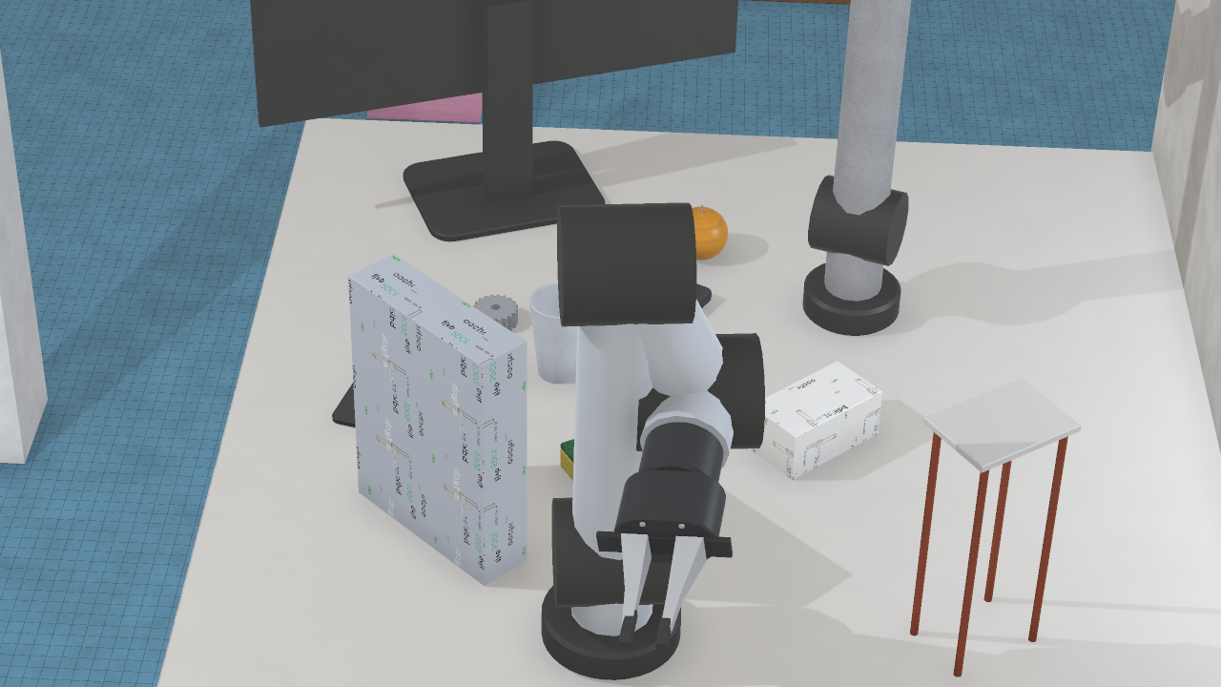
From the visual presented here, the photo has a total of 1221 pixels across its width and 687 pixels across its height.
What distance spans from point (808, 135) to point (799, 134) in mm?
16

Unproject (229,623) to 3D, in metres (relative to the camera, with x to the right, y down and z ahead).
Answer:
(-0.376, 0.276, 2.595)

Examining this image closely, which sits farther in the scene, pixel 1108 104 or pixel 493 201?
pixel 1108 104

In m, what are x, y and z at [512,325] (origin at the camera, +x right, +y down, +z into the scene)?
(-0.111, -0.020, 2.999)

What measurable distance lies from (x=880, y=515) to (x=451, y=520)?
454 millimetres

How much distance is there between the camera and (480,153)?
3.28m

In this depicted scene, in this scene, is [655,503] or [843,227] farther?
[843,227]

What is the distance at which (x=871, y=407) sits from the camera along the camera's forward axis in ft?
9.26

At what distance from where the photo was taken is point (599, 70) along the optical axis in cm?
316.2

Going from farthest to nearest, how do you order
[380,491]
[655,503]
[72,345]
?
[72,345]
[380,491]
[655,503]

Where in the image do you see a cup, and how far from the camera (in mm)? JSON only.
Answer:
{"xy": [552, 337], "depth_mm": 2871}

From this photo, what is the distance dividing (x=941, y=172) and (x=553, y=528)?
971mm

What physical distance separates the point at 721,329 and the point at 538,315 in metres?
0.25

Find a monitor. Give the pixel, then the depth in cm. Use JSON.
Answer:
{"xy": [465, 58], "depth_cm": 309.0}

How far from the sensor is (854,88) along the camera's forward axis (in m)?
2.85

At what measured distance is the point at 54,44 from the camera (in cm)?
517.7

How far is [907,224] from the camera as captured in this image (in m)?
3.19

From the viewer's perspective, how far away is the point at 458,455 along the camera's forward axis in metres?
2.58

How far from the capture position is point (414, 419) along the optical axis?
261.3 centimetres
